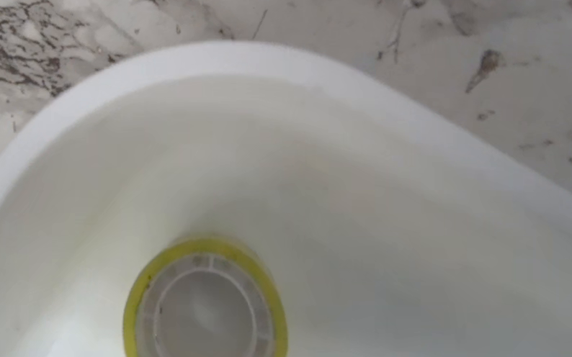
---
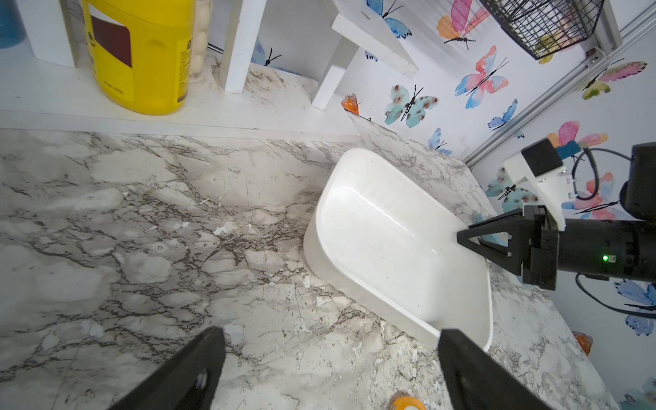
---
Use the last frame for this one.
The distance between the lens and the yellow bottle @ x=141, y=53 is 18.3 cm.
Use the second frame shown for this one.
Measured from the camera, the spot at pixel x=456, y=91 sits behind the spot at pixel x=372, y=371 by 34.2 cm.
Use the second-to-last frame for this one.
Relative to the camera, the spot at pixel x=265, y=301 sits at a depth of 12.7 cm.
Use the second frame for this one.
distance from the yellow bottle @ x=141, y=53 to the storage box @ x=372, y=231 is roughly 29.0 cm
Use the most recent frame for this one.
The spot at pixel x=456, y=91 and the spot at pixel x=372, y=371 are 61.4 cm apart.
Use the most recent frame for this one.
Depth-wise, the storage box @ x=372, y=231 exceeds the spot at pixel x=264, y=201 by 5.2 cm.
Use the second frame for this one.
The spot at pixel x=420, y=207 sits 32.8 cm from the camera.
